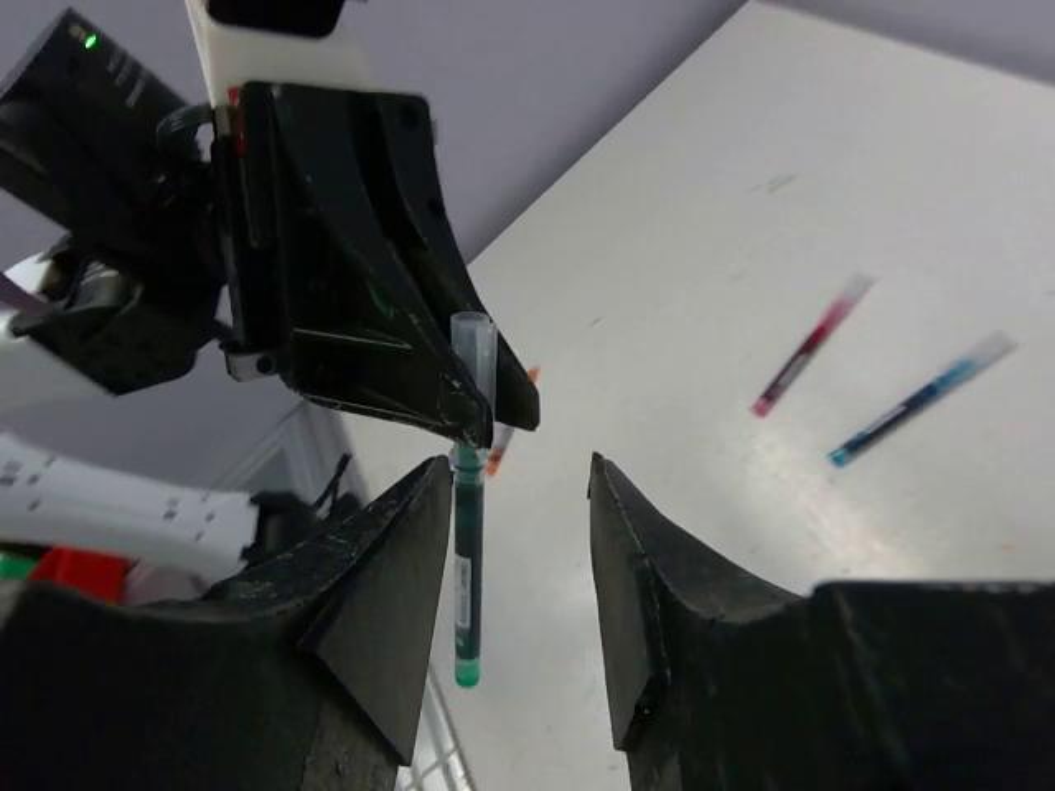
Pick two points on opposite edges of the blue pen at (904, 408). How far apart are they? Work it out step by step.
Actual span ≈ 14.3 cm
Endpoints: (832, 459), (1008, 337)
Span in pixels = √((1008 − 832)² + (459 − 337)²) = 214 px
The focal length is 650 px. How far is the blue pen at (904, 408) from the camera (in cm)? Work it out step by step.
Depth = focal length × actual span / span in pixels = 650 × 14.3 / 214 = 43.4 cm
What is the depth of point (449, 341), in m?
0.200
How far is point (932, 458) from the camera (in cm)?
43.1
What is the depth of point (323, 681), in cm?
6.8
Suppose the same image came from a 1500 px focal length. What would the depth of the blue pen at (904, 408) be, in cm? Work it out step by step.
Depth = focal length × actual span / span in pixels = 1500 × 14.3 / 214 = 100.2 cm
